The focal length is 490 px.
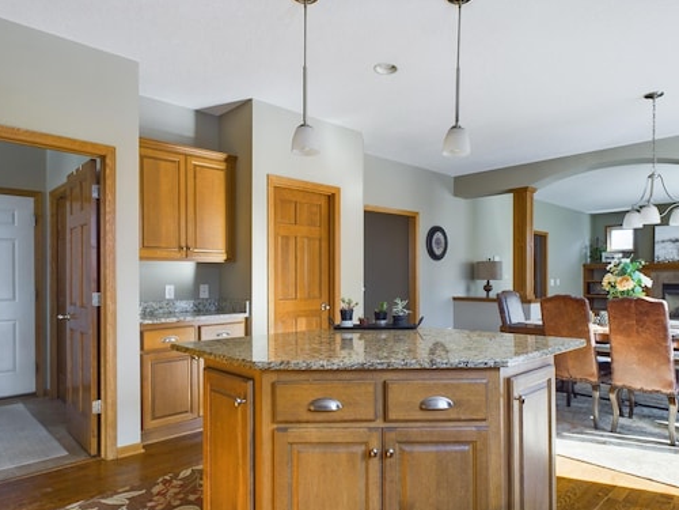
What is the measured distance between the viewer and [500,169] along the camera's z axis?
255 inches

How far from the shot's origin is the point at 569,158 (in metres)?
5.74

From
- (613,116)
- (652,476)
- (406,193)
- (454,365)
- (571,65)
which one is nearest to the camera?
(454,365)

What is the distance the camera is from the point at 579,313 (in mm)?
3748

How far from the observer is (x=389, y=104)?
13.8 feet

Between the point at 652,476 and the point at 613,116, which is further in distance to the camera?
the point at 613,116

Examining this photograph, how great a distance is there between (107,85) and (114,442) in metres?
2.35

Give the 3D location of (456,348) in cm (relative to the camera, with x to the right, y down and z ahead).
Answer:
(46, 37, 191)

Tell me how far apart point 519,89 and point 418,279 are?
3.08 metres

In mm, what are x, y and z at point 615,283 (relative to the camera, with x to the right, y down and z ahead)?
(2292, 237, 3931)

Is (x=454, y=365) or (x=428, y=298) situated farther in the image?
(x=428, y=298)

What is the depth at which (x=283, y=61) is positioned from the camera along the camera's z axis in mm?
3404

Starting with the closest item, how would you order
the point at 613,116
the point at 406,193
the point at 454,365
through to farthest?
the point at 454,365
the point at 613,116
the point at 406,193

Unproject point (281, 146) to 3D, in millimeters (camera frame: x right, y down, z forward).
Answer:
(-491, -940, 4332)

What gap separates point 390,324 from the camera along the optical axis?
8.80 feet

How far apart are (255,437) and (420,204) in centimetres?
512

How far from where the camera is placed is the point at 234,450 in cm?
184

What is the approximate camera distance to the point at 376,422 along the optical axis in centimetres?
170

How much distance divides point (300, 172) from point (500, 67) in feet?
6.30

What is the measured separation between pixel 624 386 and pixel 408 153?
3433 millimetres

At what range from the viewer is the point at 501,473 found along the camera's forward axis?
67.2 inches

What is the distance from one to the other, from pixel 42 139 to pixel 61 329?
7.45ft
